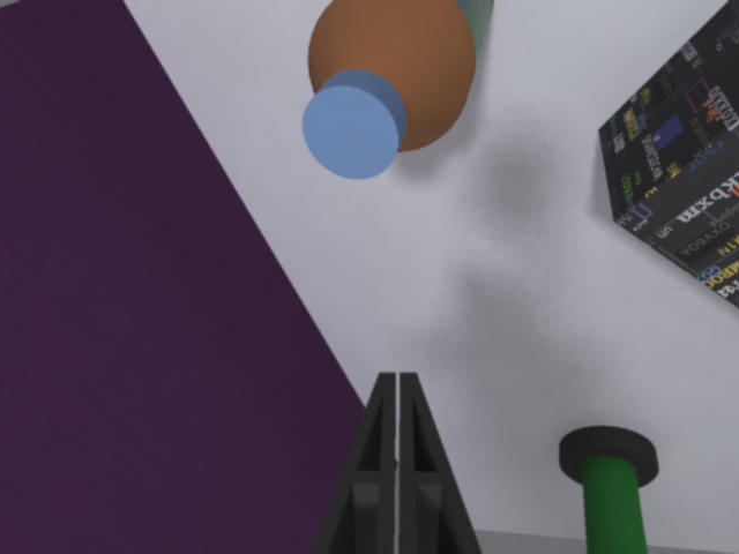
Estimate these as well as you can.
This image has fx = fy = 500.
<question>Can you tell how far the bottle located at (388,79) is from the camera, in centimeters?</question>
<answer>15.4</answer>
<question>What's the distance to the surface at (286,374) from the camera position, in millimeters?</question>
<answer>568</answer>
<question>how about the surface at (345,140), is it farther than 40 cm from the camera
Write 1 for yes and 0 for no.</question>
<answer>0</answer>
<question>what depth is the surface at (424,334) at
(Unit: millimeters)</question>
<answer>442</answer>
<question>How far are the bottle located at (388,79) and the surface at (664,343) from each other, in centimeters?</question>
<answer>33.6</answer>
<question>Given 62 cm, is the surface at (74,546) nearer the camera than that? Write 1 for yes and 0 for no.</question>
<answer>1</answer>
